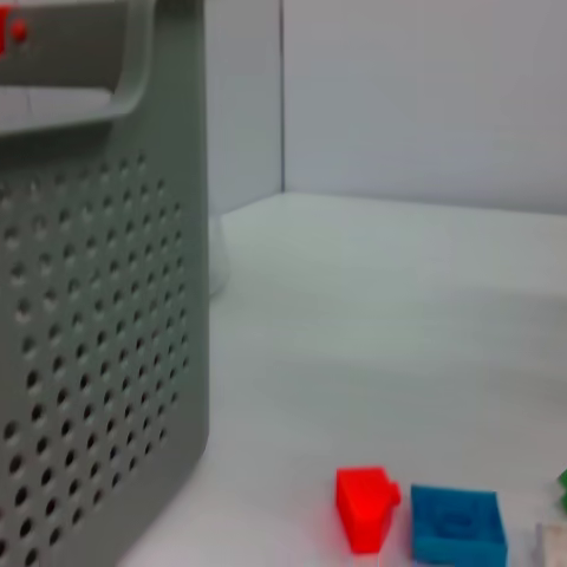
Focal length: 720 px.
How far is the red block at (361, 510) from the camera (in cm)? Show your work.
True span ≈ 2.1 cm
Edges: (338, 510), (392, 510)
Apparent span = 392 − 338 = 54 px
Distance = focal length × true span / apparent span = 720 × 2.1 / 54 = 28.0 cm
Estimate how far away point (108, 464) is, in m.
0.232
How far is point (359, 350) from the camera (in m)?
0.431
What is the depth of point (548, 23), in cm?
71.4
